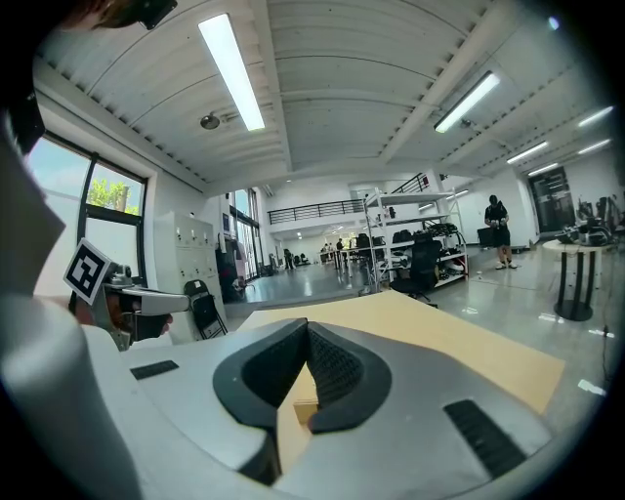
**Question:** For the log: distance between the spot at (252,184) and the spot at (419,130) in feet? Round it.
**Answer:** 10

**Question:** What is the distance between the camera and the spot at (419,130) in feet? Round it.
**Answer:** 6

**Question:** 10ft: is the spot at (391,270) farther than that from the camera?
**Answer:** no

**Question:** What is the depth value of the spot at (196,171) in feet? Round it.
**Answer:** 7

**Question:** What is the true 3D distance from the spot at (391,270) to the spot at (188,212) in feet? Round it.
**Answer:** 11

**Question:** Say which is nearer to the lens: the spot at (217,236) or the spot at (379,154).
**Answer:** spot at (379,154)

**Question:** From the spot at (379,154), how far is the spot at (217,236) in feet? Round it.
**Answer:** 12

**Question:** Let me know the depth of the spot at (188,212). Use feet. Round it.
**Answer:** 7

